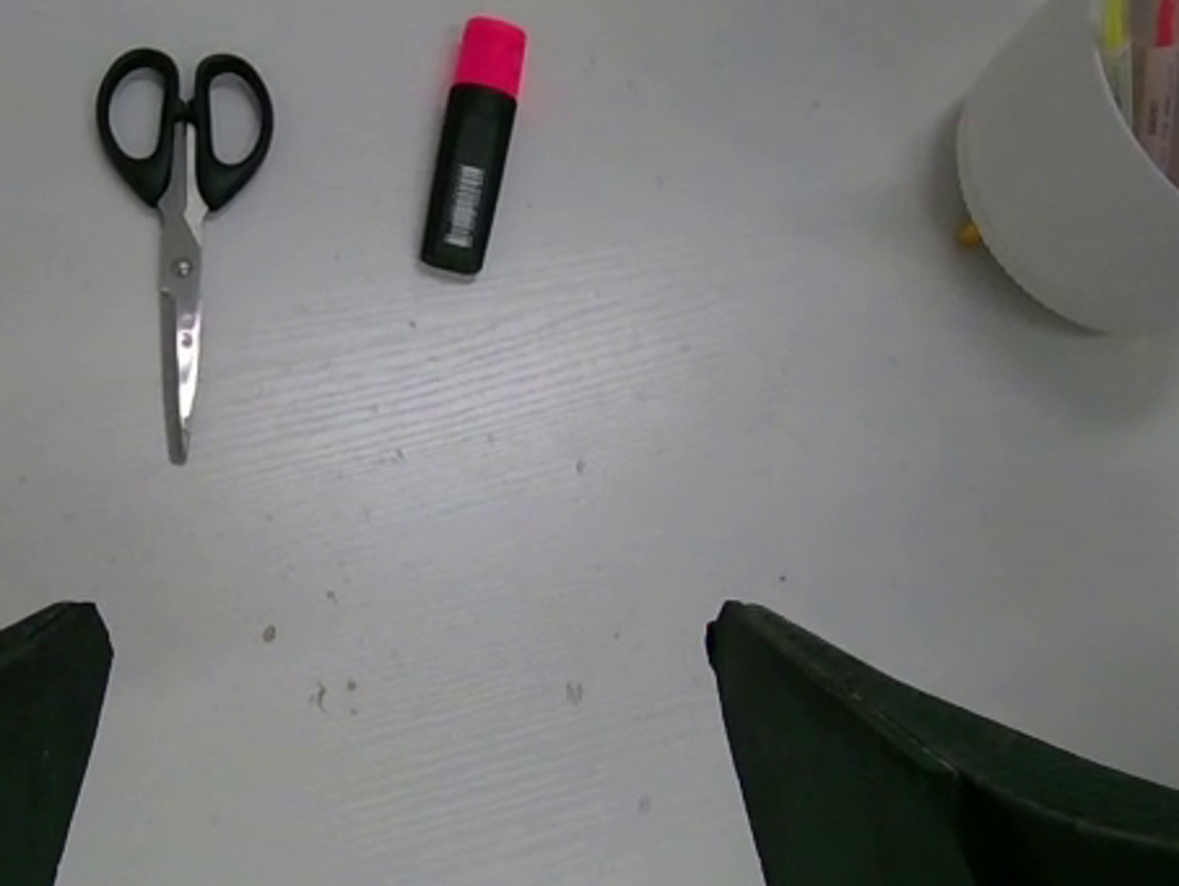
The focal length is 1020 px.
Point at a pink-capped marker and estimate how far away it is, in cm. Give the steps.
Position in the image: (473, 149)
Edges: (442, 139), (508, 153)
Size in the image = sqrt((508 - 442)**2 + (153 - 139)**2) = 67 px
True size ~ 2.6 cm
Distance from the camera = focal length * true size / size in the image = 1020 * 2.6 / 67 = 39.6 cm
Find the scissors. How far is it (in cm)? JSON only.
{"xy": [209, 185], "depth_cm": 37.1}
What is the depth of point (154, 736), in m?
0.33
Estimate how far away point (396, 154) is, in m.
0.40
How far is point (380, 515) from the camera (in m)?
0.36
